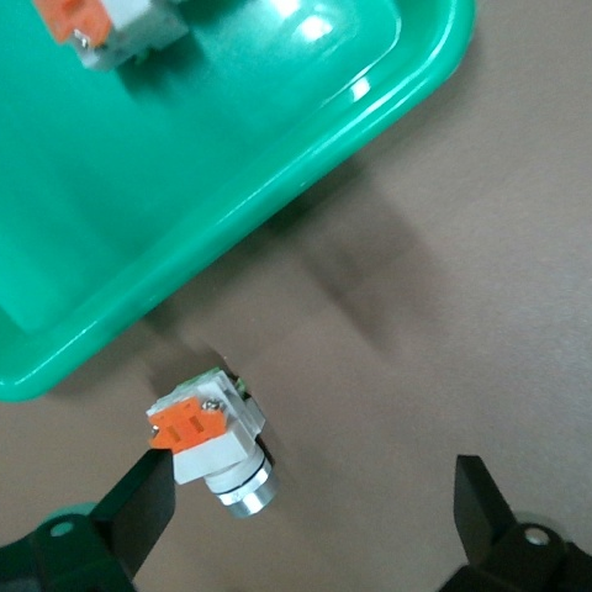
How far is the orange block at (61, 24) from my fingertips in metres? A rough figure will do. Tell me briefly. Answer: Close to 0.17 m.
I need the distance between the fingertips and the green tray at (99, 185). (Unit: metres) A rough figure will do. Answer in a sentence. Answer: I'd put it at 0.15 m.
